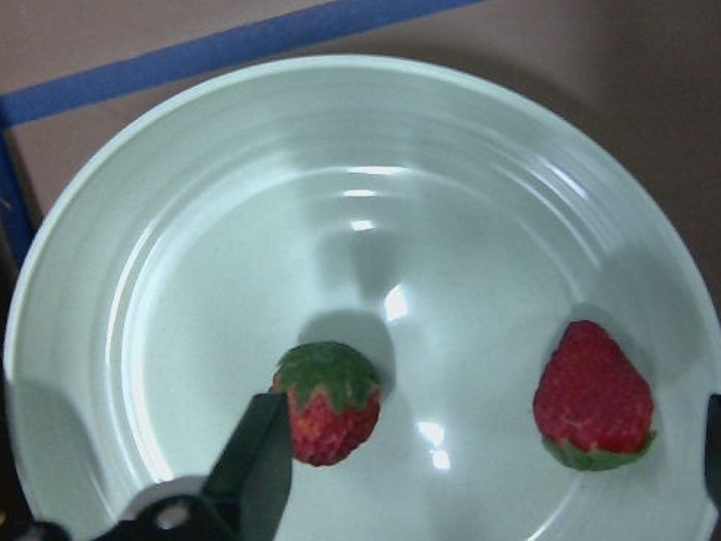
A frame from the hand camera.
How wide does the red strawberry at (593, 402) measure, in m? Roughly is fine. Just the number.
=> 0.03
